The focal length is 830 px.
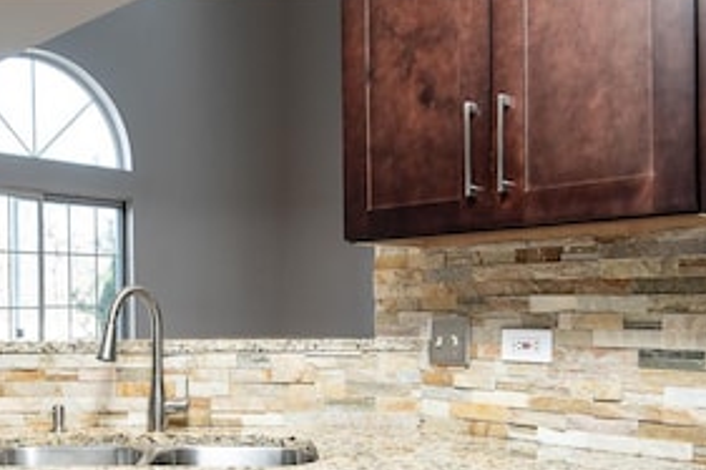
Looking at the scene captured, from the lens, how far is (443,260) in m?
2.12

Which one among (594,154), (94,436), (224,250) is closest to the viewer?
(594,154)

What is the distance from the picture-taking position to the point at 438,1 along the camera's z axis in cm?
179

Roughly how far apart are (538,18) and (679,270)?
59cm

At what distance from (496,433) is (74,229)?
4820mm

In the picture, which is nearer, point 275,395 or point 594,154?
point 594,154

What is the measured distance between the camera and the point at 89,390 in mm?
2042

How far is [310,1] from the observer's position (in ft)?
26.8

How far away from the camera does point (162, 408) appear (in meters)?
1.99

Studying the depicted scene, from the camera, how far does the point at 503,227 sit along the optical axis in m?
1.67

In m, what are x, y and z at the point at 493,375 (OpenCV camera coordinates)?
(0.32, 0.34, 2.01)

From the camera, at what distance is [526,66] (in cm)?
166

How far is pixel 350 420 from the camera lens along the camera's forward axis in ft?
6.94

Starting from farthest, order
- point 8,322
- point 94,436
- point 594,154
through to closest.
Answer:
1. point 8,322
2. point 94,436
3. point 594,154

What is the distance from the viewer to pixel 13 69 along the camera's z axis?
5.78 m

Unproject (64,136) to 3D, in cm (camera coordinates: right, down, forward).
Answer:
(-218, -74, 605)

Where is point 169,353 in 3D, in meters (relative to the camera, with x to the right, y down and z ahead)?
(-0.48, 0.31, 2.10)

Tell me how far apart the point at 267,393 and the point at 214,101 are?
556 cm

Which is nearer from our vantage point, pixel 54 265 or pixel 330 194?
pixel 54 265

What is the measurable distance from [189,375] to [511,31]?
3.67ft

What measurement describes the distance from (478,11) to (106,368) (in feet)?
4.02

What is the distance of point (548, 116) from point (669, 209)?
0.28 m

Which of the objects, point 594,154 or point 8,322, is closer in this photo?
point 594,154
